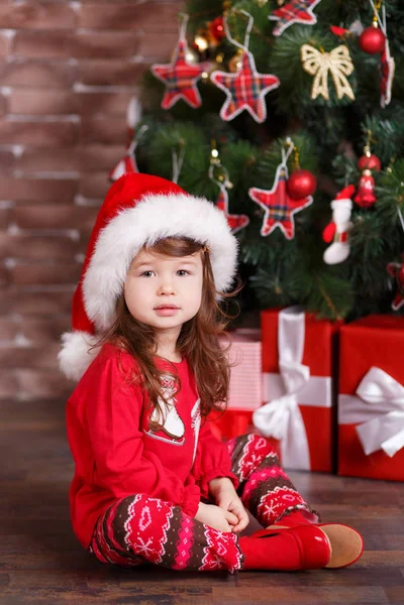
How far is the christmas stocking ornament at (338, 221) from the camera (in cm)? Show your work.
Opposite edges: (341, 189), (335, 265)
Actual size ~ 12.4 cm
Apparent size = sqrt((341 - 335)**2 + (265 - 189)**2) = 76 px
Focal length ~ 1280 px
Depth = focal length * actual size / apparent size = 1280 * 12.4 / 76 = 208.8 cm
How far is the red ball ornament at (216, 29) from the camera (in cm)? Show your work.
Opposite edges: (215, 18), (218, 42)
Actual size ~ 4.3 cm
Apparent size = sqrt((218 - 215)**2 + (42 - 18)**2) = 24 px
Depth = focal length * actual size / apparent size = 1280 * 4.3 / 24 = 229.3 cm
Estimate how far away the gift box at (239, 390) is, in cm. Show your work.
Opposite edges: (250, 329), (230, 438)
Actual size ~ 19.3 cm
Apparent size = sqrt((250 - 230)**2 + (438 - 329)**2) = 111 px
Depth = focal length * actual size / apparent size = 1280 * 19.3 / 111 = 222.6 cm
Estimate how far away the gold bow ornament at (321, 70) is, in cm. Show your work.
Opposite edges: (340, 44), (340, 99)
Actual size ~ 8.8 cm
Apparent size = 99 - 44 = 55 px
Depth = focal length * actual size / apparent size = 1280 * 8.8 / 55 = 204.8 cm
